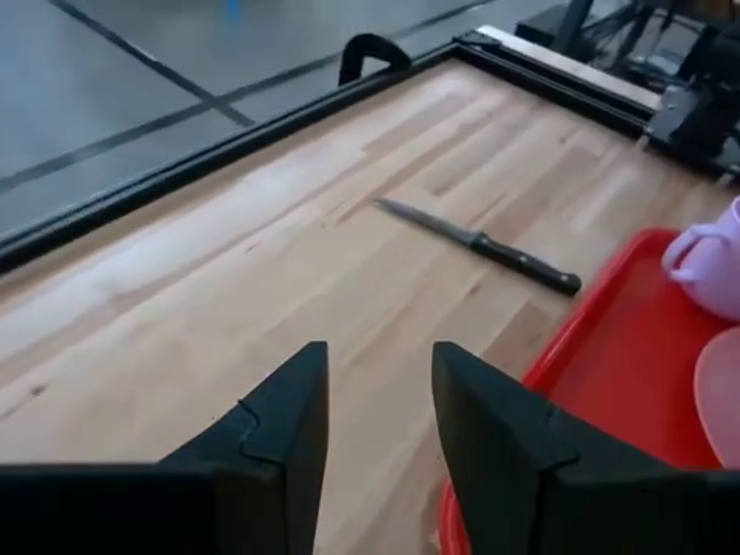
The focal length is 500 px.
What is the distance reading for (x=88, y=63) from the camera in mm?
2266

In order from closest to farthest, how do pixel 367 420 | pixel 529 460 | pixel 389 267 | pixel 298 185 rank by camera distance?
pixel 529 460 < pixel 367 420 < pixel 389 267 < pixel 298 185

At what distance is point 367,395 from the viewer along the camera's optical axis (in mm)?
360

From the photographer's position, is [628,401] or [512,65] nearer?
[628,401]

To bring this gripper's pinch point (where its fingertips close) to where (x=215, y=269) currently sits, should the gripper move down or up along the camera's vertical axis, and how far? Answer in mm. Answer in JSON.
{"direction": "up", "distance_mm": 27}

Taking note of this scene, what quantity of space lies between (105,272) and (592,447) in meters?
0.413

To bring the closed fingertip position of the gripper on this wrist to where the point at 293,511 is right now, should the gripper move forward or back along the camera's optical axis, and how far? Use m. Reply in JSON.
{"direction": "back", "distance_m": 0.038}

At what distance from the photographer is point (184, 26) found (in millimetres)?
2679

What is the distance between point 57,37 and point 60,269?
2.670 metres

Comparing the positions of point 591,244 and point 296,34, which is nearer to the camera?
point 591,244

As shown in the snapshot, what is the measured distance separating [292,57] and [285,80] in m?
0.266

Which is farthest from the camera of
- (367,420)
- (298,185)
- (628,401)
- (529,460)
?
(298,185)

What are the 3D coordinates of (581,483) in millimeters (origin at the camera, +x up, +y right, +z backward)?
(-22, 23, -55)

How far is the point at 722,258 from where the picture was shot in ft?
1.429

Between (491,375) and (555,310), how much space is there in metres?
0.390

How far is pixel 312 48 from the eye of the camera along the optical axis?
8.953 feet

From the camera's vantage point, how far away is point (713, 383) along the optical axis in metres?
0.402

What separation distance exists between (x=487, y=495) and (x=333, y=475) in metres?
0.259

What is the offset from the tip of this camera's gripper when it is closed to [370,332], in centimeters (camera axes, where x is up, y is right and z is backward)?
(-2.4, -0.4, -29.0)

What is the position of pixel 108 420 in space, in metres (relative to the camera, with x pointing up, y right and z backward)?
(-0.093, -0.171, -0.314)

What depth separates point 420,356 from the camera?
391 millimetres

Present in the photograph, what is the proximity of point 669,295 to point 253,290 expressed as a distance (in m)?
0.388

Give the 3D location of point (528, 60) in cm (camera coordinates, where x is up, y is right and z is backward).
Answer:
(33.8, 24.5, -79.2)

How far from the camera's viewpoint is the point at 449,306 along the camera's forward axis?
1.424 ft

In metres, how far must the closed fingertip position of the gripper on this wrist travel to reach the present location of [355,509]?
0.231

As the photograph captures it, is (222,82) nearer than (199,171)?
No

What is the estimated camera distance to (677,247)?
17.78 inches
